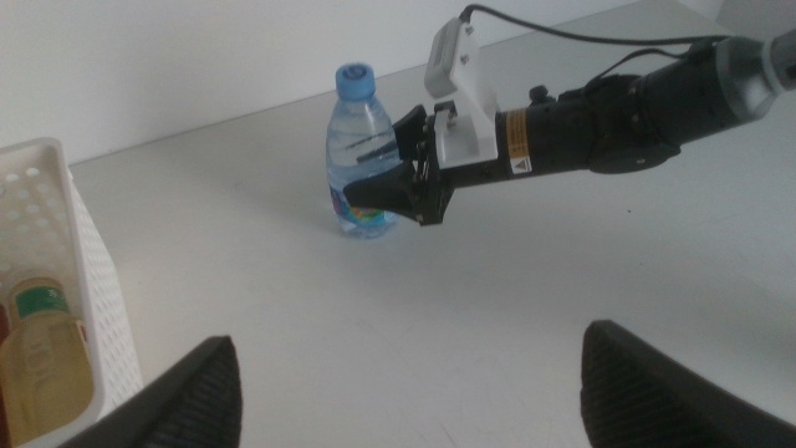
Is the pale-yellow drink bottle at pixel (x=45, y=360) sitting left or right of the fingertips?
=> Left
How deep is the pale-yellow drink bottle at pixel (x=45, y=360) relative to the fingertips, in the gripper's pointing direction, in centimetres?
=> 22.1 centimetres
